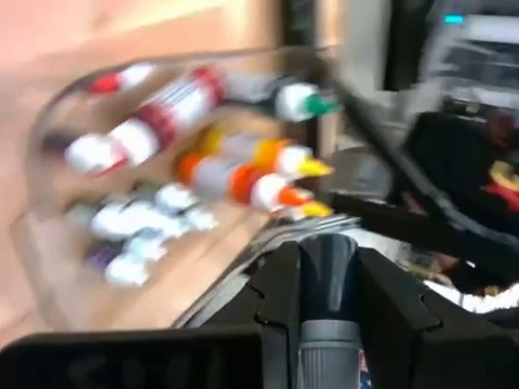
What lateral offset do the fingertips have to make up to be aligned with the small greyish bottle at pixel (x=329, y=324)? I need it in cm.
Left by 0.3 centimetres.

